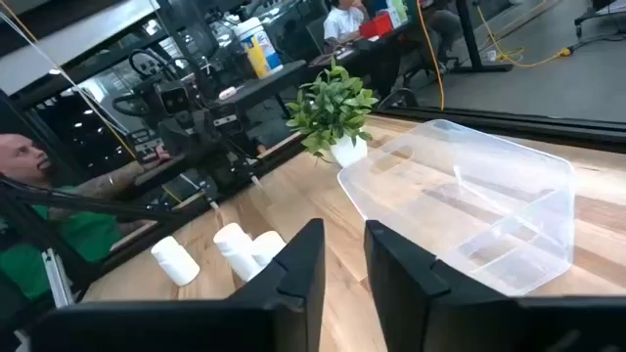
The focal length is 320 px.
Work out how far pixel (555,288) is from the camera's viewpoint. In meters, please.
roughly 0.228 meters
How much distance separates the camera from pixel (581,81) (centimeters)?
roughly 220.2 centimeters
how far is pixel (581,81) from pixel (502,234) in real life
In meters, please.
roughly 2.640 meters
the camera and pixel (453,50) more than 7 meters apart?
no
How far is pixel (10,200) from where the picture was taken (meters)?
roughly 0.601 meters
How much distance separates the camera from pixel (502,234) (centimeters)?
roughly 28.9 centimeters
